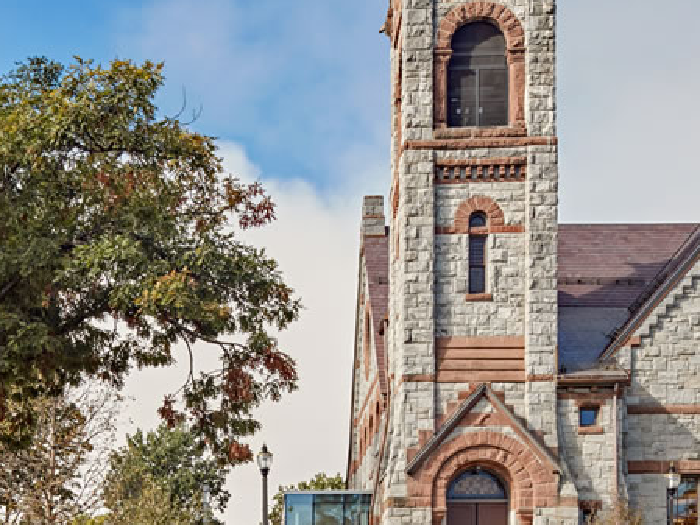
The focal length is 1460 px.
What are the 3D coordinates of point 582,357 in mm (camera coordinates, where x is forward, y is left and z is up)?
(41105, -6460, -2648)

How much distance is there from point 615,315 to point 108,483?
17624 mm

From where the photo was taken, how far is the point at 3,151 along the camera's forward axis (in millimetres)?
19611

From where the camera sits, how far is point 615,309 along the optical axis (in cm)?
4316

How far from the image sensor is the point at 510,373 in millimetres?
38965

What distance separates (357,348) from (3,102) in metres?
31.3

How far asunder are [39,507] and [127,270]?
46.3ft

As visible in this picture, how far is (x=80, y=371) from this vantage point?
19.5m

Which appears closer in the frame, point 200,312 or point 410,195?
point 200,312

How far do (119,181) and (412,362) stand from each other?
20.1m

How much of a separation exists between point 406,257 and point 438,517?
22.7 feet

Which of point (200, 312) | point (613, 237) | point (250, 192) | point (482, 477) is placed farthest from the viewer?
point (613, 237)

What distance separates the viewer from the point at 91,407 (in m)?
33.6

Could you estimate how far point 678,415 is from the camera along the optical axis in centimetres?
4005

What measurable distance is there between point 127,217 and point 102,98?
1.61m

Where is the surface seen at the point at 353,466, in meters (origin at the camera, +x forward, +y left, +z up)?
(63.34, -0.12, -8.83)

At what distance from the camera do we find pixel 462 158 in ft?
130

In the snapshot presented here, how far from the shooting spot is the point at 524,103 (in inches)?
1570

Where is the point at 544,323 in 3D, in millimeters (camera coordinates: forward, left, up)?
(38999, -5148, -1607)

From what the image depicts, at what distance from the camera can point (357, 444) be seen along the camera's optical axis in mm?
60901

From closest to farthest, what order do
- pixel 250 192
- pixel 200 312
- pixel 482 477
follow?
pixel 200 312, pixel 250 192, pixel 482 477

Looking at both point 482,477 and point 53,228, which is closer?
point 53,228

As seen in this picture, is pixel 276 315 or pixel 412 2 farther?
pixel 412 2
